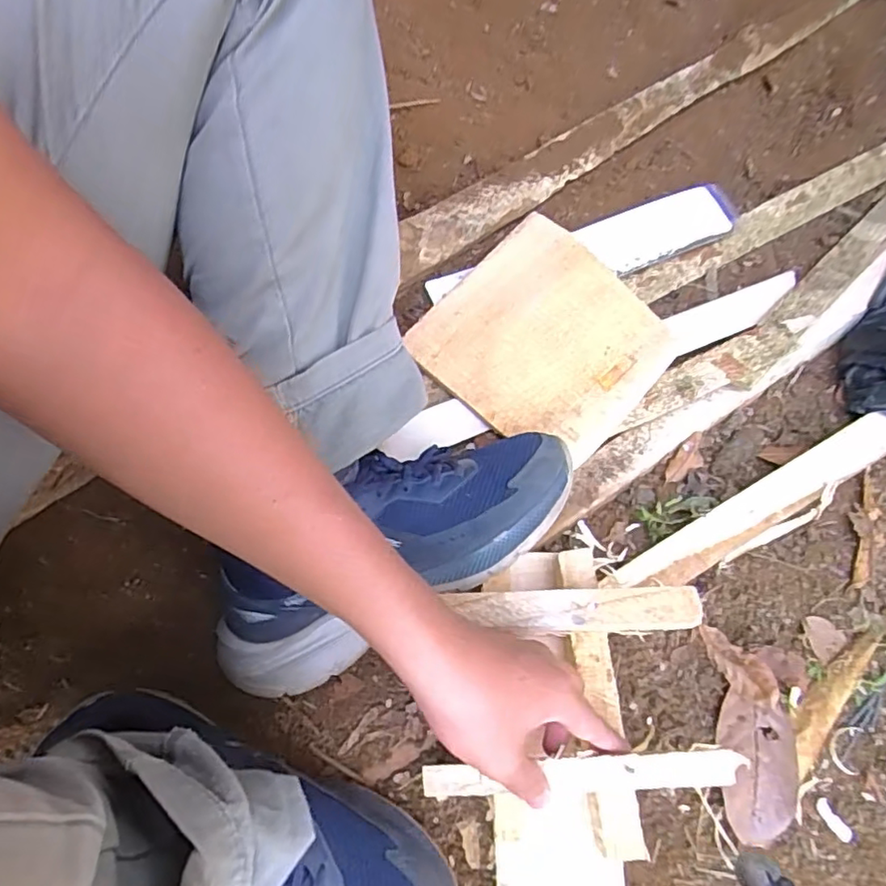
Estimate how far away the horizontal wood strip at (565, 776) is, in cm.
37.2
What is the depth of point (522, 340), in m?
0.548
